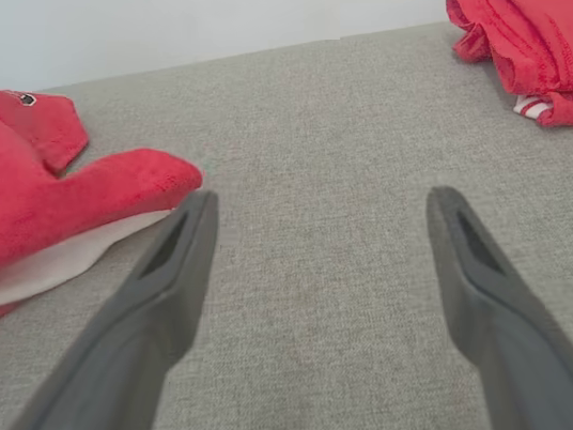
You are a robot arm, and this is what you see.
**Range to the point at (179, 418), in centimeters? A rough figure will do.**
about 18 cm

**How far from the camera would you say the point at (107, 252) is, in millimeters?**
about 244 mm

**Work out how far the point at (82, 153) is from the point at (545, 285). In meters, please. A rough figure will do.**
about 0.26 m

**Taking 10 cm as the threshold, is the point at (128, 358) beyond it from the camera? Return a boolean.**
false

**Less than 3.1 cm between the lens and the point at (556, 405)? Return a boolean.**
false

